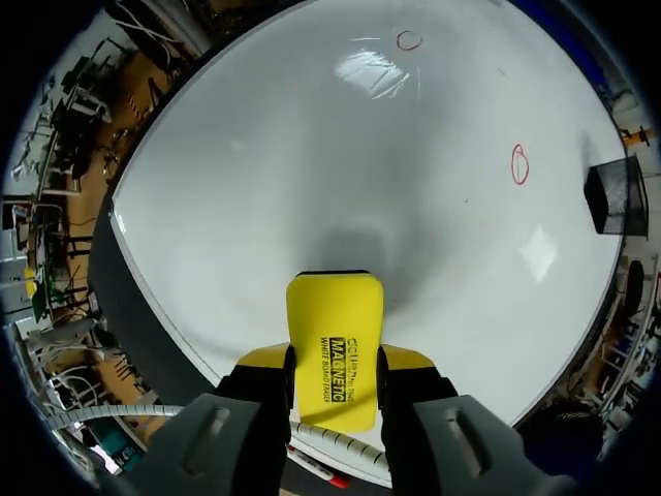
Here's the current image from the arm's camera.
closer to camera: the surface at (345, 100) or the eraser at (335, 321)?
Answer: The eraser at (335, 321)
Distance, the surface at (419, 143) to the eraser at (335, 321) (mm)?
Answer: 134 millimeters
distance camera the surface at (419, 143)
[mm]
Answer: 136 millimeters
